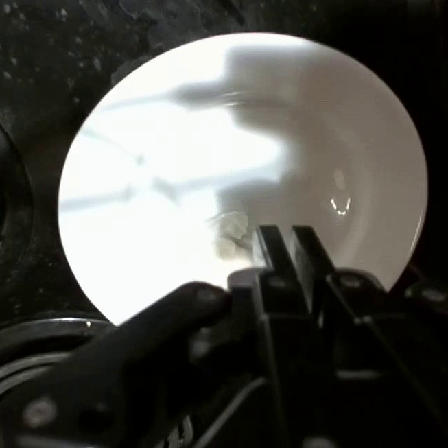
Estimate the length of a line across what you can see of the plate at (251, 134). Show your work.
True size ~ 21.2 cm
Edge pixels: (59, 194), (421, 145)
Size in the image = sqrt((421 - 59)**2 + (194 - 145)**2) = 365 px
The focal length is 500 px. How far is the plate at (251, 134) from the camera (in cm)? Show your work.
Distance from the camera = focal length * true size / size in the image = 500 * 21.2 / 365 = 29.0 cm
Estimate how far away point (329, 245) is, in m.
0.334
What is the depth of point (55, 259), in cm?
33.1
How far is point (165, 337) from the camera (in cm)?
10.4
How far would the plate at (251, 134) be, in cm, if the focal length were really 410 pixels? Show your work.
Distance from the camera = focal length * true size / size in the image = 410 * 21.2 / 365 = 23.8 cm
